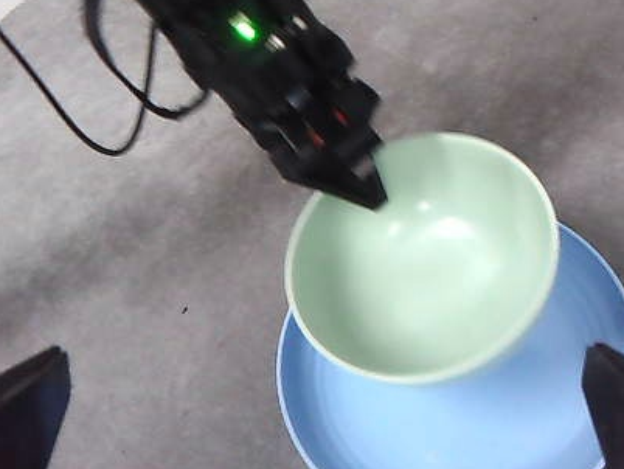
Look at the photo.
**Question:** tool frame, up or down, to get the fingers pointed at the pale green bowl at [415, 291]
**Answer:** down

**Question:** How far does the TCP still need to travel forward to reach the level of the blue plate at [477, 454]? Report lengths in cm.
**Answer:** 19.2 centimetres

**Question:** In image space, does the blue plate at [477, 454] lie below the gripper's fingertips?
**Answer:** yes

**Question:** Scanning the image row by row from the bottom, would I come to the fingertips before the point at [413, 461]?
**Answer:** no

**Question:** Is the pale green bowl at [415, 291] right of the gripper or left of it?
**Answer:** right

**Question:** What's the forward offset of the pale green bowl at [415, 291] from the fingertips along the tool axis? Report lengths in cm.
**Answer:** 22.7 centimetres

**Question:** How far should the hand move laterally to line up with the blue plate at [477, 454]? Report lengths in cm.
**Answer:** right 7.9 centimetres

